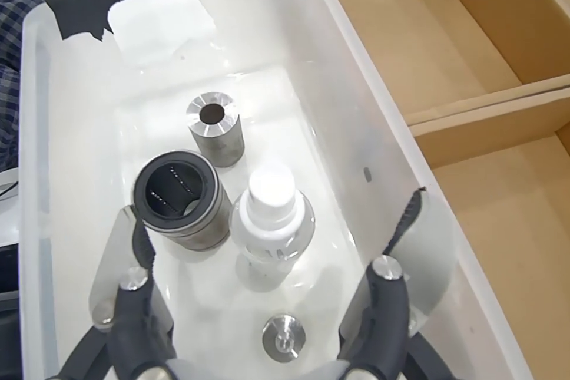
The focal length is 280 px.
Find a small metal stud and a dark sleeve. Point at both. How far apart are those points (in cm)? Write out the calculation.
Small metal stud: pixel (284, 337), depth ≈ 15.4 cm
Dark sleeve: pixel (179, 206), depth ≈ 21.1 cm
Difference in the image plane ≈ 10.4 cm
Depth difference = 21.1 - 15.4 = 5.7 cm
Straight-line distance = sqrt(difference in the image plane^2 + depth difference^2) = sqrt(10.4^2 + 5.7^2) = 11.9 cm
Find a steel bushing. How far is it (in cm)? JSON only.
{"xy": [213, 128], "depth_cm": 19.3}
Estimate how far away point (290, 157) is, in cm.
24.2
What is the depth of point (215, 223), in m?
0.173
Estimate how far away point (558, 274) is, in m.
0.204
